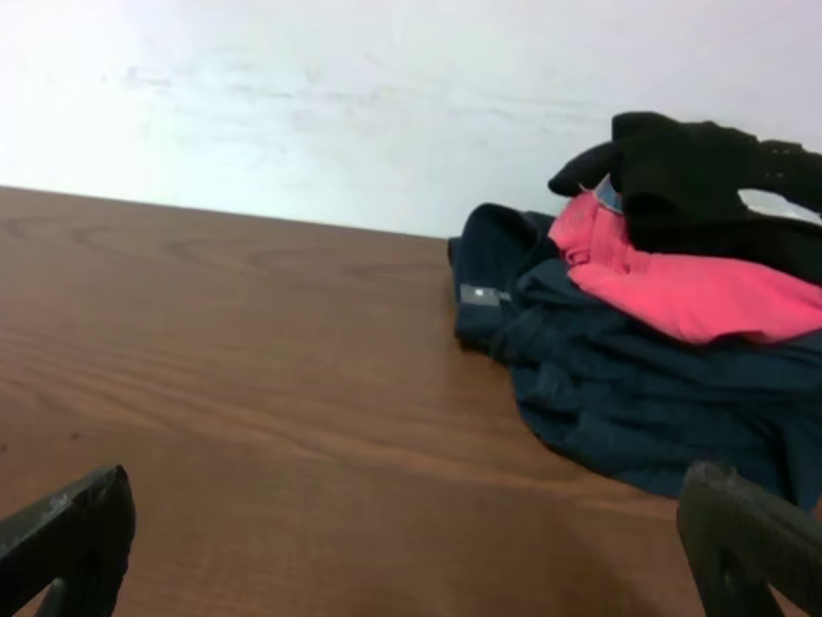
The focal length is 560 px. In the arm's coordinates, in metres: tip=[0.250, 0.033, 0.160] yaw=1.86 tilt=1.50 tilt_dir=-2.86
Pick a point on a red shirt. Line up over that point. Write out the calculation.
Red shirt: pixel (680, 283)
Spot straight below the gripper: below the picture
Gap right in the picture ≈ 0.170 m
Gap up in the picture ≈ 0.236 m
Picture right, in the arm's axes = (cos(yaw), sin(yaw)) = (cos(1.86), sin(1.86)) = (-0.285, 0.958)
Picture up, in the arm's axes = (-sin(yaw), cos(yaw)) = (-0.958, -0.285)
Move = gap right * picture right + gap up * picture up = 0.170 * (-0.285, 0.958) + 0.236 * (-0.958, -0.285) = (-0.275, 0.096) m
New position = tip + move = (0.250, 0.033) + (-0.275, 0.096) = (-0.025, 0.129) m
Distance to move = sqrt((-0.275)^2 + 0.096^2) = 0.291 m
Lined up already (within 0.02 m)? 0.291 >= 0.02, so no
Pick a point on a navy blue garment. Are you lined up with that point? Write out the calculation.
Navy blue garment: pixel (680, 386)
Spot straight below the gripper: below the picture
Gap right in the picture ≈ 0.172 m
Gap up in the picture ≈ 0.207 m
Picture right, in the arm's axes = (cos(yaw), sin(yaw)) = (cos(1.86), sin(1.86)) = (-0.285, 0.958)
Picture up, in the arm's axes = (-sin(yaw), cos(yaw)) = (-0.958, -0.285)
Move = gap right * picture right + gap up * picture up = 0.172 * (-0.285, 0.958) + 0.207 * (-0.958, -0.285) = (-0.247, 0.106) m
New position = tip + move = (0.250, 0.033) + (-0.247, 0.106) = (0.003, 0.139) m
Distance to move = sqrt((-0.247)^2 + 0.106^2) = 0.269 m
Lined up (within 0.02 m)? 0.269 >= 0.02, so no
